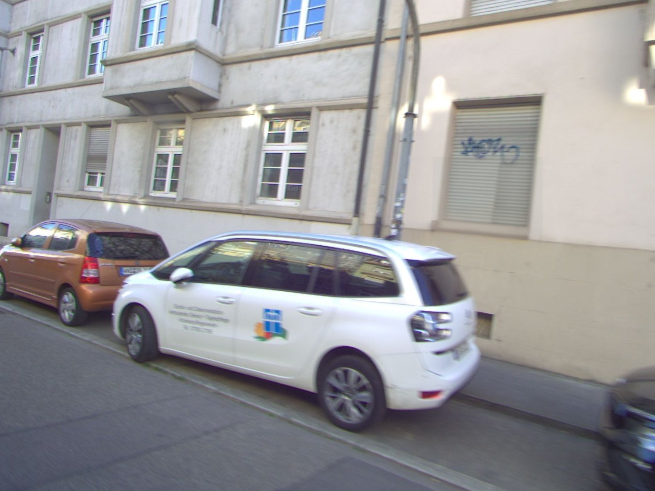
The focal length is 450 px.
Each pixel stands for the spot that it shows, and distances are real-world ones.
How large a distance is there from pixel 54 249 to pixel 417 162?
6013 mm

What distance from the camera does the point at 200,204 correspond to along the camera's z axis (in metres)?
10.7

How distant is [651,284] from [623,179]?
1.42 m

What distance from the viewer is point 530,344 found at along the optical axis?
632 cm

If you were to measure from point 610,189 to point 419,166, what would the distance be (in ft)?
9.60

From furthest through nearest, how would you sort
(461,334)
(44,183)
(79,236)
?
1. (44,183)
2. (79,236)
3. (461,334)

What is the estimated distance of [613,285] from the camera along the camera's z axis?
19.1 feet

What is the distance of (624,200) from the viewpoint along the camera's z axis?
5847mm

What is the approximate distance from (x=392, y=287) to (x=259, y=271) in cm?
146

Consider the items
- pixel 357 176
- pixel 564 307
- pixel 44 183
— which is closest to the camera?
pixel 564 307

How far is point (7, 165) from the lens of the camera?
17.1 meters

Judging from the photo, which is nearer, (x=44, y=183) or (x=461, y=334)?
(x=461, y=334)

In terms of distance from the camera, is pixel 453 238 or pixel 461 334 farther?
pixel 453 238

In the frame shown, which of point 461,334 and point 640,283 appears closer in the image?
point 461,334

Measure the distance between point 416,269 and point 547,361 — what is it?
12.3 feet

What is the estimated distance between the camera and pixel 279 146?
970 cm

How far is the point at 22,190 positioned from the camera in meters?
15.8

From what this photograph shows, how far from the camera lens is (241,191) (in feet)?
33.0

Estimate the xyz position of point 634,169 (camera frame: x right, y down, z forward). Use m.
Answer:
(4.19, -0.99, 5.80)

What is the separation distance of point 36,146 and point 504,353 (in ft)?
52.6

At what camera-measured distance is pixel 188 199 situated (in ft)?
36.2

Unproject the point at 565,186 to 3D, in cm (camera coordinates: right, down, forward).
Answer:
(347, -82, 626)

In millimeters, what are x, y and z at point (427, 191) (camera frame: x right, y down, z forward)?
(1717, -877, 7499)
